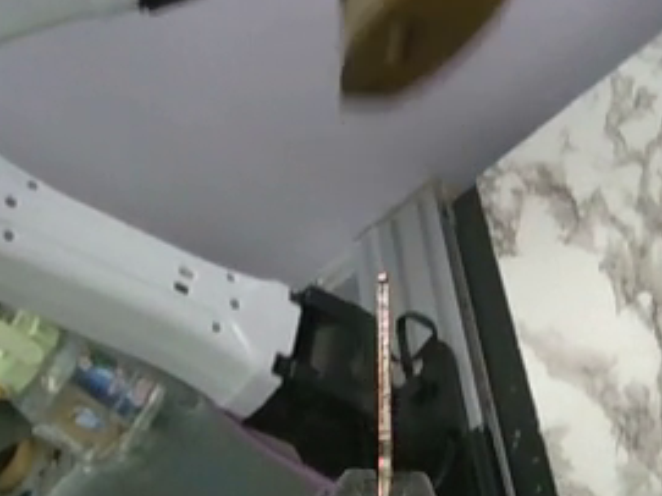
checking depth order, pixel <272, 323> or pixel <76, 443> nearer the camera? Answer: Pixel <272, 323>
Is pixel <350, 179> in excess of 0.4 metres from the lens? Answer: Yep
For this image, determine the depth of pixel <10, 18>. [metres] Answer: 0.371 metres
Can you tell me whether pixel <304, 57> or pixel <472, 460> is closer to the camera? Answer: Pixel <472, 460>
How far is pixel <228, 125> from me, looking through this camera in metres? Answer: 0.788 metres
